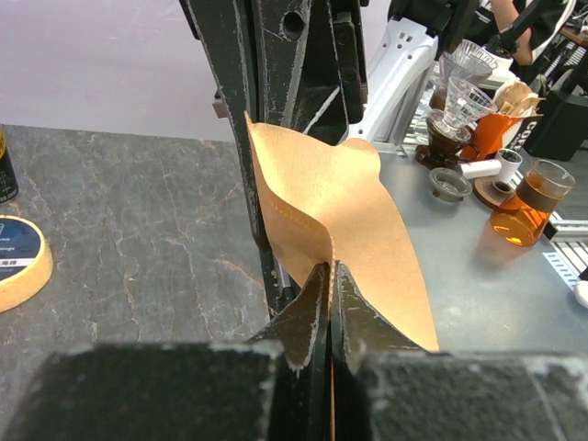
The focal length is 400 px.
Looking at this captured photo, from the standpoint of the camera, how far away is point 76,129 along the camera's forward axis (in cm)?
70.1

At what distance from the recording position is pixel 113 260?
49.0cm

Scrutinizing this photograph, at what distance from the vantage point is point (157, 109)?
0.704 meters

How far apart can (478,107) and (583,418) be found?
761 millimetres

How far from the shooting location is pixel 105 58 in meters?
0.636

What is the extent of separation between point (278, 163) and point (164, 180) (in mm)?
510

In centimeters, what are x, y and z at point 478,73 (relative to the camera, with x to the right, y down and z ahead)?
(36.2, -28.9, 74.4)

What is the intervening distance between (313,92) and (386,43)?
350 millimetres

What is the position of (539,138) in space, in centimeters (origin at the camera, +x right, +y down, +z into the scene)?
(190.8, -64.0, 288.2)

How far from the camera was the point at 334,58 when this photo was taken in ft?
0.556

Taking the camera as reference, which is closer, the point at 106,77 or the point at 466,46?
the point at 106,77

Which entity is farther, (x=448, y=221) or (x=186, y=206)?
(x=448, y=221)

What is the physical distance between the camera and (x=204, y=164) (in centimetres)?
65.8

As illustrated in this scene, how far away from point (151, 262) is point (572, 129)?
341.3 centimetres

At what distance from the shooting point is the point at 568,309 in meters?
0.559

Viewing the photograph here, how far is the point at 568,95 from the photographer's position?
110.78 inches

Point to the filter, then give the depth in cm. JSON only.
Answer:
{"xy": [335, 197], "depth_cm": 14.4}
